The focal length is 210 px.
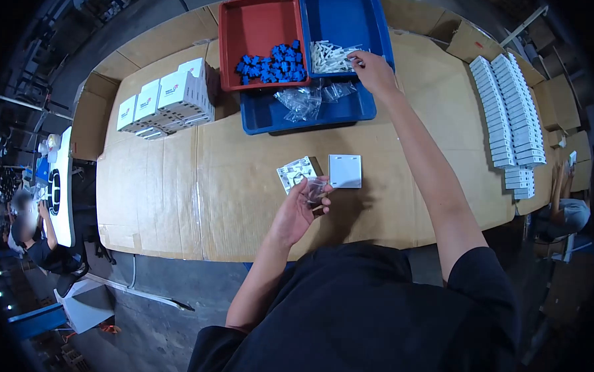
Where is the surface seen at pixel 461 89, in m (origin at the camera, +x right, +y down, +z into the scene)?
(0.607, -0.359, 0.504)

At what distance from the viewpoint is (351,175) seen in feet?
1.695

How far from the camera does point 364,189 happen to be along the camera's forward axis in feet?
1.703

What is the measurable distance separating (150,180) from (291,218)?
0.502 metres

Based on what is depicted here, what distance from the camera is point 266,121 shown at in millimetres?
538

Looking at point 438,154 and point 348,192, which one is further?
point 348,192

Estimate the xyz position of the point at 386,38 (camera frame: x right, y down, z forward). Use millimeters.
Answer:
(246, -403, 409)

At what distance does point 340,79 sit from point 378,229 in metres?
0.434

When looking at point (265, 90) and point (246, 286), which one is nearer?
point (246, 286)

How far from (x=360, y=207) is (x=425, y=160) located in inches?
8.57

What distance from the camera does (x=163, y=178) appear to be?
549mm

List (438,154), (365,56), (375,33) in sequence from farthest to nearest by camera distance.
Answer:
(375,33), (365,56), (438,154)

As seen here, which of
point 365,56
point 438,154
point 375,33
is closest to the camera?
point 438,154

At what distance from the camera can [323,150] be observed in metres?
0.535

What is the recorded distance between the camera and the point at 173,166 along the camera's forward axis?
55.1 centimetres

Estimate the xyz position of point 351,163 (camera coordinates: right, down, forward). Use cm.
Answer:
(14.3, -6.0, 51.9)

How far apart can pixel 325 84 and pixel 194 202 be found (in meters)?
0.509

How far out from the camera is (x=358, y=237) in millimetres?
509

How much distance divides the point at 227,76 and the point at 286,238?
0.445 meters

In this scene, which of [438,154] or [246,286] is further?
[246,286]

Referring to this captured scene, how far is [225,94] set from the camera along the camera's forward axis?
21.66 inches

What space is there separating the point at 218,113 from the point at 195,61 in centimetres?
18.2

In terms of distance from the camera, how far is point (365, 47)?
0.459 meters
